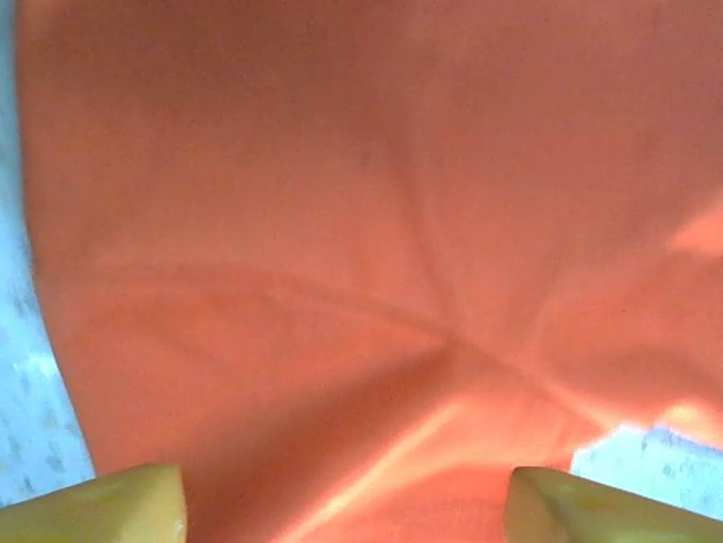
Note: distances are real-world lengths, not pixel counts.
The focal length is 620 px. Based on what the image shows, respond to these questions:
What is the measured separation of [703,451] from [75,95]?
9.88 inches

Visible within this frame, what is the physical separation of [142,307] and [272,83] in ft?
0.21

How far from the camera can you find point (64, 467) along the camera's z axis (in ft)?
0.53

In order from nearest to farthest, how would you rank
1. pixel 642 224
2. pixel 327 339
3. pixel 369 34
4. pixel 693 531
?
pixel 693 531 < pixel 369 34 < pixel 327 339 < pixel 642 224

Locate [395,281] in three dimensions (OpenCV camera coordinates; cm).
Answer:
(0.9, 0.3, 17.9)

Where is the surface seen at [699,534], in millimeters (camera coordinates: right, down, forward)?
(38, 30, 71)

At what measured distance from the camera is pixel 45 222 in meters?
0.14

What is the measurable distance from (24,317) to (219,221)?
0.05 meters

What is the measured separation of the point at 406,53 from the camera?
160mm

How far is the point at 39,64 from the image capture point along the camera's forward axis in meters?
0.13

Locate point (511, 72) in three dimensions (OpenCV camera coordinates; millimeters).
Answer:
(41, -55, 172)

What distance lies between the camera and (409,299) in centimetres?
18.2

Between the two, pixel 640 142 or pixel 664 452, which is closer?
pixel 640 142

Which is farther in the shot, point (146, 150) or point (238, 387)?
point (238, 387)

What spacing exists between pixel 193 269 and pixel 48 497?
8.7cm

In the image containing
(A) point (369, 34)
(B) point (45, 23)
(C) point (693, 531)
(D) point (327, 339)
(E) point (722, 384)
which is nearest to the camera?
(C) point (693, 531)

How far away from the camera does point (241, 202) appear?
157 mm

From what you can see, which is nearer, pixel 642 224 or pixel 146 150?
pixel 146 150

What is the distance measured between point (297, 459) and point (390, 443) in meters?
0.03

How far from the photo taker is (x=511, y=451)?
0.699 feet

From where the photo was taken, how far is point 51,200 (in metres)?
0.14

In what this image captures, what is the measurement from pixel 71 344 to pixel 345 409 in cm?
7.9

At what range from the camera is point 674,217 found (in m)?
0.21
